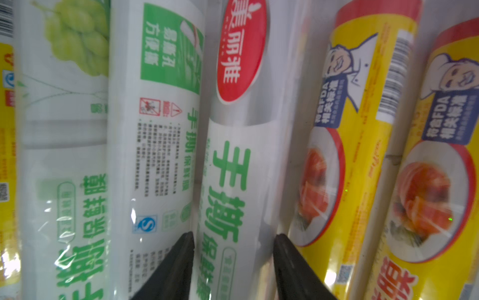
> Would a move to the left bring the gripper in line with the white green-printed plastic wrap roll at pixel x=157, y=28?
yes
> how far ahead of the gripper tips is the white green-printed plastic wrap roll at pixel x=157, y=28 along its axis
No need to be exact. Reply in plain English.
Around 28 mm forward.
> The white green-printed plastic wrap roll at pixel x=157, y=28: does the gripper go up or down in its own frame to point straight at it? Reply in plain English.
Go up.
